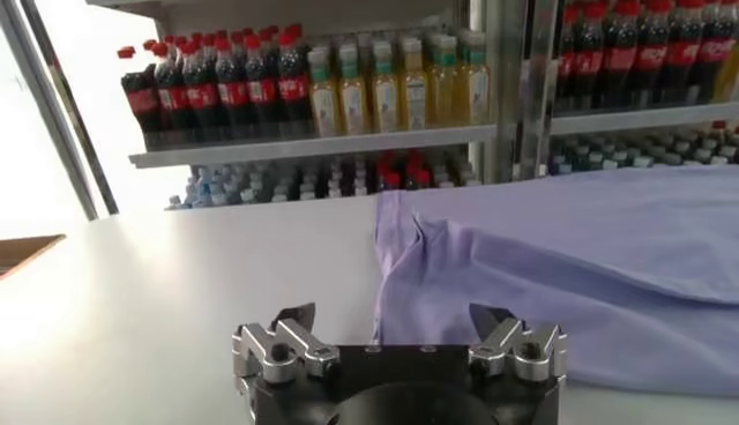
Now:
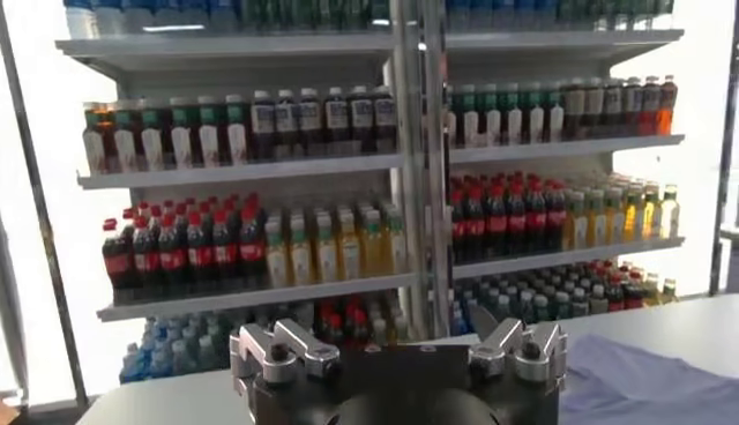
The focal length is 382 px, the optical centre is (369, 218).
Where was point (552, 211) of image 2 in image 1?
[710, 41]
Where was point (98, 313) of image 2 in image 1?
[131, 158]
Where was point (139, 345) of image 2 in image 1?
[182, 198]
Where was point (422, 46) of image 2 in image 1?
out of view
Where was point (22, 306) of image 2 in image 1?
[83, 161]
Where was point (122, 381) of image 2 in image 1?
hidden
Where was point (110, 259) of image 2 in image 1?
[132, 95]
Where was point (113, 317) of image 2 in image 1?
[148, 163]
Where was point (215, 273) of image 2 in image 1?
[252, 115]
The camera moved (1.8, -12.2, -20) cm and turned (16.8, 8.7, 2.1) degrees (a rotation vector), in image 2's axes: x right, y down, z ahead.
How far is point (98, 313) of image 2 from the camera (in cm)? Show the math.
In image 1: (131, 158)
Lens distortion: small
Without the rotation = (131, 158) rotated by (-16.8, -8.7, -2.1) degrees = (41, 282)
Disparity in x = 41 - 98 = -57 px
Pixels from centre = 41 - 369 = -328 px
Depth = (focal length * move right - pixels from centre * move ahead) / disparity = (382 * 1.8 - (-328) * (-20)) / (-57) = (687.6 - 6560) / (-57) = -5872.4 / (-57) = 103.0 cm
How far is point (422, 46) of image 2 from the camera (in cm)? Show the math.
In image 1: out of view, so can't triangulate
Estimated depth ~ 100.0 cm
